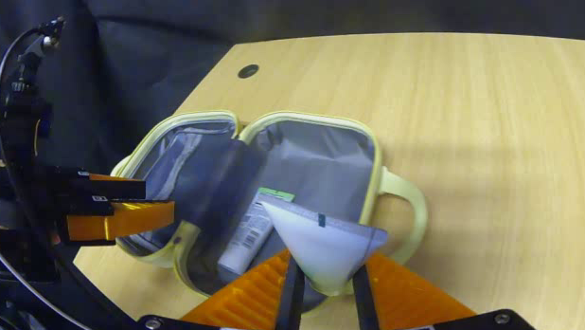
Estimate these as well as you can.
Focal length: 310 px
Figure out the depth difference between pixel (183, 78) and the closer pixel (467, 139)
In cm, please. Tell me briefly.
by 53.2 centimeters
